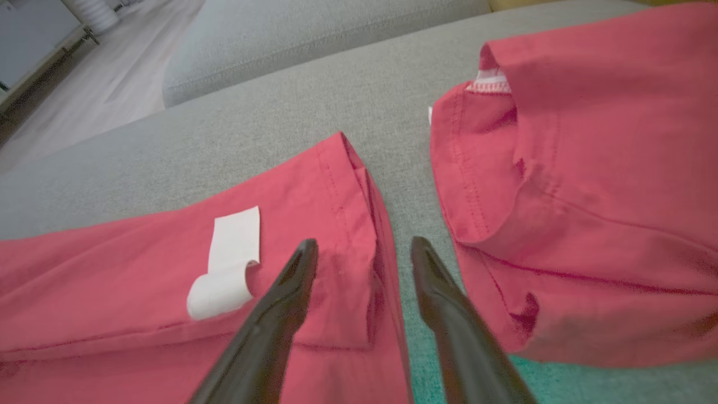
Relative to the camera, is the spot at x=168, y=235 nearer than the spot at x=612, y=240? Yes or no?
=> No.
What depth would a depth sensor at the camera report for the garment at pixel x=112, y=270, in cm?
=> 14.4
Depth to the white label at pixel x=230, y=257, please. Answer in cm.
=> 12.9
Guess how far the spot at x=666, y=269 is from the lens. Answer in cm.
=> 9.0
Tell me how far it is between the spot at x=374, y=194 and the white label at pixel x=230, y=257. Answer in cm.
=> 7.5
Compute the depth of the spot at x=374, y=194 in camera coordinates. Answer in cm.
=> 13.9
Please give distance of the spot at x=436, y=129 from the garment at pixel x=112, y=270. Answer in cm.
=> 18.9
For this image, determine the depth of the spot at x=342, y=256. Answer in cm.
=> 11.9
